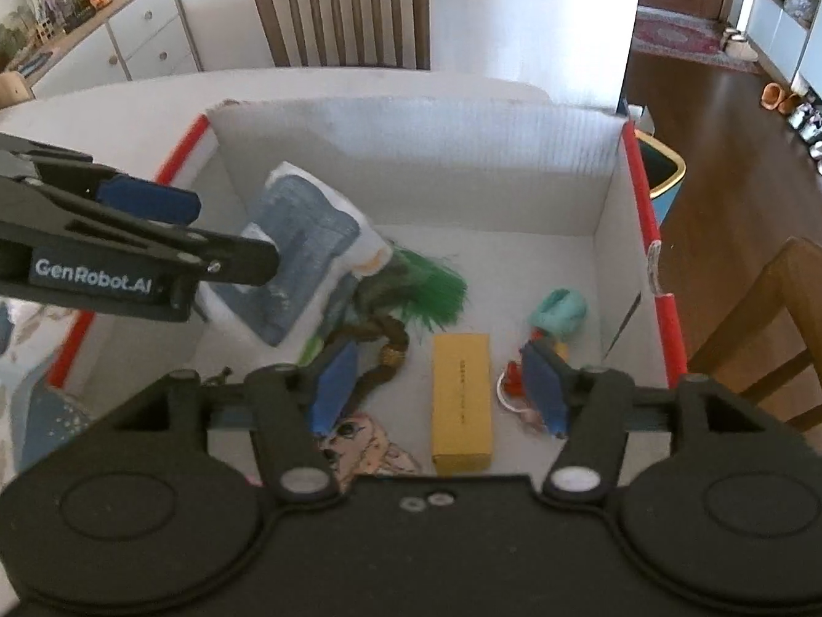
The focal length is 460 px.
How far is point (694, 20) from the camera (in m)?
2.317
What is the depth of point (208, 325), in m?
0.289
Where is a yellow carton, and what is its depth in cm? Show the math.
Pixel: (461, 400)
Edge pixels: (431, 404), (491, 404)
Size in the image = 491 - 431 = 60 px
Actual size ≈ 3.0 cm
Depth = focal length × actual size / size in the image = 460 × 3.0 / 60 = 23.0 cm
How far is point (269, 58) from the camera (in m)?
1.237
